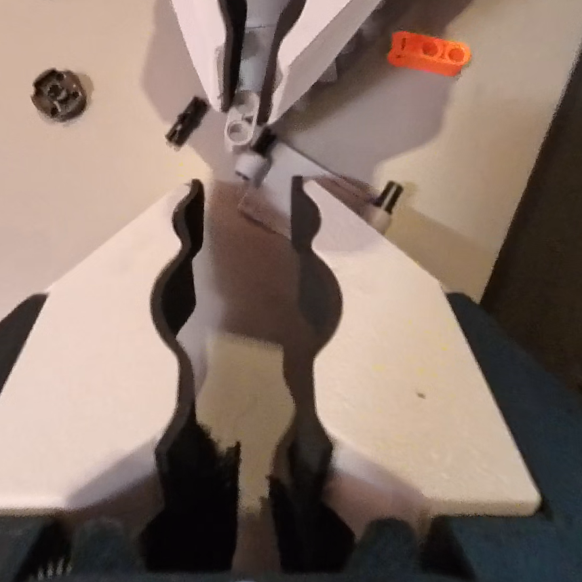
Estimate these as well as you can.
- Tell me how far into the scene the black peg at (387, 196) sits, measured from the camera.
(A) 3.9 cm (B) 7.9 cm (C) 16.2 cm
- C
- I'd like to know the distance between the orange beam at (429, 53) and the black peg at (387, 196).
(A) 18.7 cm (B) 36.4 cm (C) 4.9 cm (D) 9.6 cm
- C
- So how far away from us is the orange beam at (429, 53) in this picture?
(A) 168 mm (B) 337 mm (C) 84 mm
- A
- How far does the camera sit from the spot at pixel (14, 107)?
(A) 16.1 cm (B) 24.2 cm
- A
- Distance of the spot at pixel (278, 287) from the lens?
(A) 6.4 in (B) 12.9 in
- A
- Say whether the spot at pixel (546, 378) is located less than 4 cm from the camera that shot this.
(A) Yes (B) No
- B
